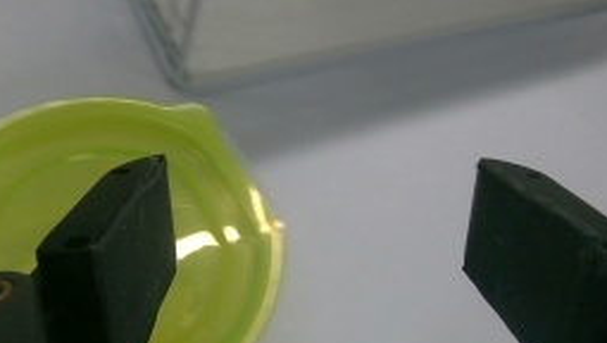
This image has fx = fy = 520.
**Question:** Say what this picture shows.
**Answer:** A gripper's two dark fingers are held above a pale surface, with a shiny green bowl on the left.

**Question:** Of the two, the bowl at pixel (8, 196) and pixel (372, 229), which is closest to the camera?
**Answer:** the bowl at pixel (8, 196)

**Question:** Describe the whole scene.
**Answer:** The camera looks down past two dark gripper fingers at a pale surface. A glossy yellow-green bowl with a small spout is partly in view on the left, and the edge of a clear or whitish container is at the top. The container casts a soft shadow on the surface.

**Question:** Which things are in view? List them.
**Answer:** A green bowl, part of a clear or whitish container, a pale surface and two dark gripper fingers.

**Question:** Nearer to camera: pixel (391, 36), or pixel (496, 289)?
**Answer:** pixel (496, 289)

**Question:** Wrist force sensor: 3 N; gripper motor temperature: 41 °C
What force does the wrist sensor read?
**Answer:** 3 N

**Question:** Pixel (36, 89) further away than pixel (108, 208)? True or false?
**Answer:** true

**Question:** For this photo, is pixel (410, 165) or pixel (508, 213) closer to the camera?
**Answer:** pixel (508, 213)

